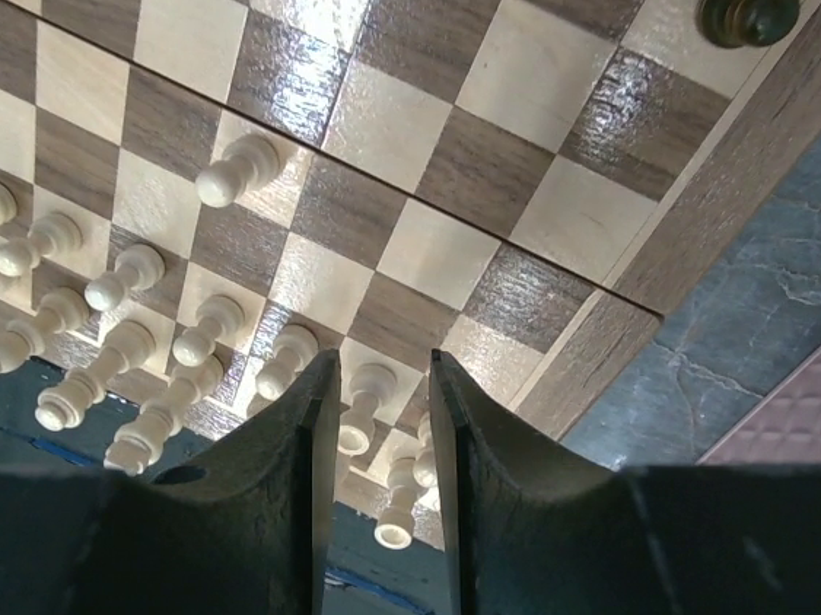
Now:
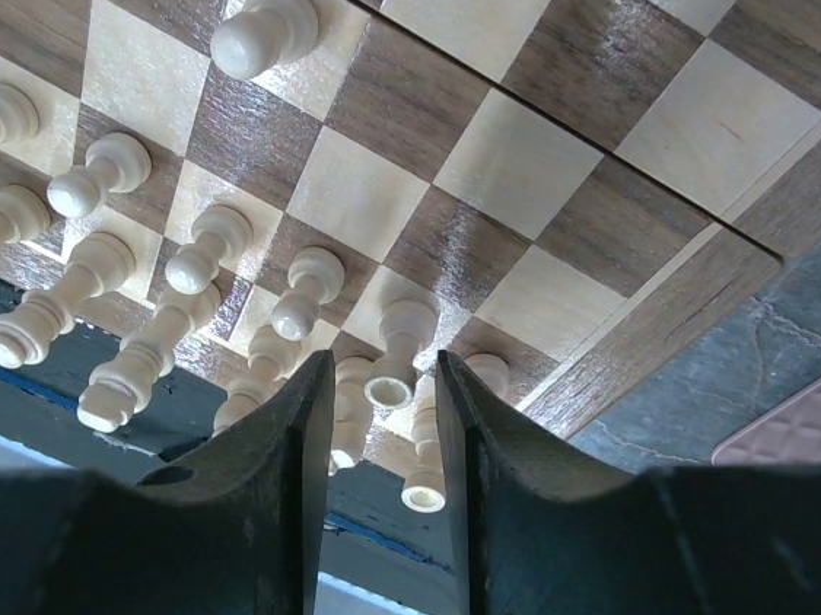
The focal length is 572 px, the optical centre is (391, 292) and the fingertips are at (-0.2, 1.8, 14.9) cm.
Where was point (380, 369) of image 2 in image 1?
[346, 421]
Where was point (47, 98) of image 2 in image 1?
[87, 221]
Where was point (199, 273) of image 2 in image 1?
[198, 349]
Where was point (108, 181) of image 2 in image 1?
[130, 281]
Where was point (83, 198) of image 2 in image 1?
[111, 296]
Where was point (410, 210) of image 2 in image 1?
[362, 292]
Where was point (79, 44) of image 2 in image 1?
[110, 183]
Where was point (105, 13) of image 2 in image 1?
[129, 161]
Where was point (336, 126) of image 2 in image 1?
[298, 231]
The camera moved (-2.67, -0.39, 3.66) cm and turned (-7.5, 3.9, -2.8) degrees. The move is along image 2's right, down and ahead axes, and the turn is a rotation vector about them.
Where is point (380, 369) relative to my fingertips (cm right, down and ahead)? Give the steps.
Match in image 1: (346, 421)
Lens distortion: small
Without the rotation = (346, 421) rotated by (7.5, -3.9, 2.8) degrees = (303, 342)
Disparity in x = 303 - 380 = -77 px
Pixels from centre = 303 - 391 = -88 px
Depth = (focal length * move right - pixels from centre * move ahead) / disparity = (572 * (-2.67) - (-88) * 3.66) / (-77) = (-1527.24 - (-322.08)) / (-77) = -1205.16 / (-77) = 15.7 cm
Right of the camera = (x - centre x) * depth / focal length = (380 - 391) * 15.7 / 572 = -0.3 cm
Down from the camera = (y - centre y) * depth / focal length = (369 - 292) * 15.7 / 572 = 2.1 cm
From the fingertips = (right, down, depth) - fingertips = (-0.3, 2.1, 15.7) - (-0.2, 1.8, 14.9) = (-0.1, 0.3, 0.8) cm
Between the fingers? yes
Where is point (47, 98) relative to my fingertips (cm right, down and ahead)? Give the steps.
Match in image 1: (87, 221)
Lens distortion: small, but the parallax is too slight for a reliable depth
Depth by eye: about 15.2 cm
Right of the camera: about -9.3 cm
Down from the camera: about -5.2 cm
From the fingertips = (right, down, depth) - fingertips = (-9.3, -5.2, 15.2) - (-0.2, 1.8, 14.9) = (-9.1, -7.0, 0.3) cm
Between the fingers? no
